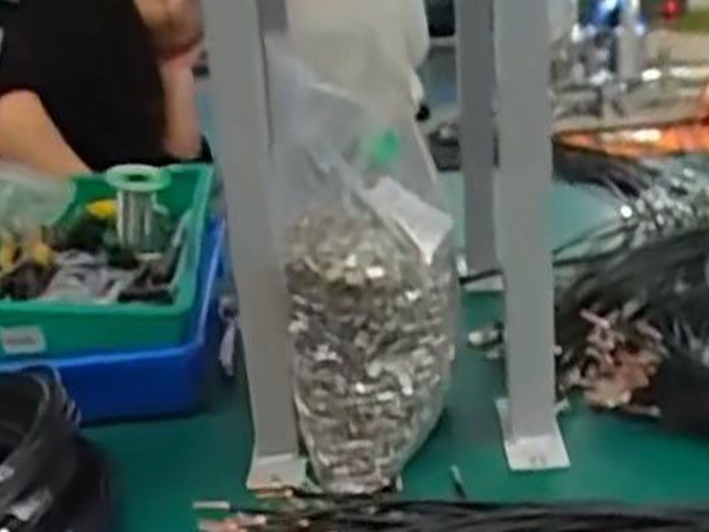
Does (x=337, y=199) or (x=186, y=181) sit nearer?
(x=337, y=199)

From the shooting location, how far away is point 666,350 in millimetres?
750

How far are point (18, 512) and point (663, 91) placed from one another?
4.276 feet

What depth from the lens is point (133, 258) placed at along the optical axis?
3.181ft

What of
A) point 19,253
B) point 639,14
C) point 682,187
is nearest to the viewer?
point 19,253

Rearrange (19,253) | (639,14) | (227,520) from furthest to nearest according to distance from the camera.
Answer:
(639,14)
(19,253)
(227,520)

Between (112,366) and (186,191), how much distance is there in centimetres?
30.0

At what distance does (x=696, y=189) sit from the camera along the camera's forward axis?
3.979 ft

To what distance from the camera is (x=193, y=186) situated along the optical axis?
1.027 m

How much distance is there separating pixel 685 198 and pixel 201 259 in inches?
24.66

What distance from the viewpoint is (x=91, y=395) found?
781 millimetres

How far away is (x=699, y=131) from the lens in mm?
1490

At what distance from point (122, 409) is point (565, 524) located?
37.6 centimetres

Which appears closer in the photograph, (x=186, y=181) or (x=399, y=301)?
(x=399, y=301)

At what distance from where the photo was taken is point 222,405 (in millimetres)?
790

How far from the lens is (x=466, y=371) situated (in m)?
0.856

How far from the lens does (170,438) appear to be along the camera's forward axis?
0.776m

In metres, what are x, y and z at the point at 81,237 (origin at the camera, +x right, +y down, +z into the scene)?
(-0.284, -0.029, 1.036)

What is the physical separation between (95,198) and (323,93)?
0.531 metres

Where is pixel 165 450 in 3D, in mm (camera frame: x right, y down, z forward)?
(-145, 141, 764)

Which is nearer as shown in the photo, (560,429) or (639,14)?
(560,429)

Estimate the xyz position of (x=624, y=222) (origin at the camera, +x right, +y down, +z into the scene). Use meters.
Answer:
(0.305, -0.050, 1.144)

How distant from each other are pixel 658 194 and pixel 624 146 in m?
0.329
